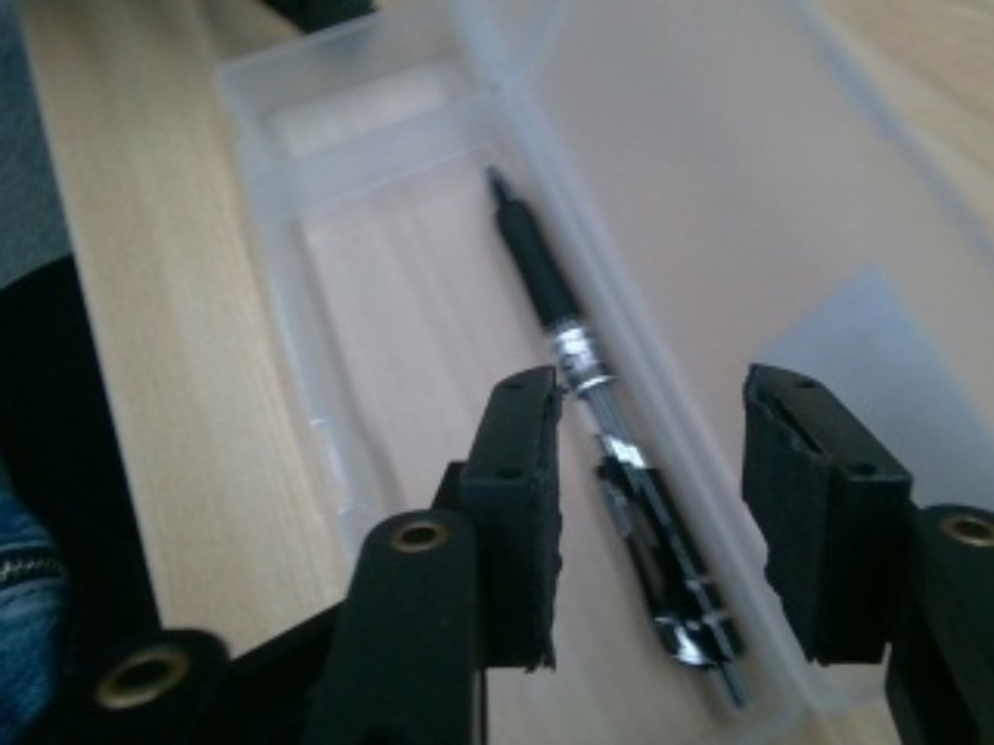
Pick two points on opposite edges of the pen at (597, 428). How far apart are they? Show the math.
Physical span ≈ 12.5 cm
Opposite edges: (494, 215), (715, 670)
Span in pixels = √((715 − 494)² + (670 − 215)²) = 506 px
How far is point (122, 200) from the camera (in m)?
0.196
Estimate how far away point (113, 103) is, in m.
0.210
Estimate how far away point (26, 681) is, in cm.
17.4
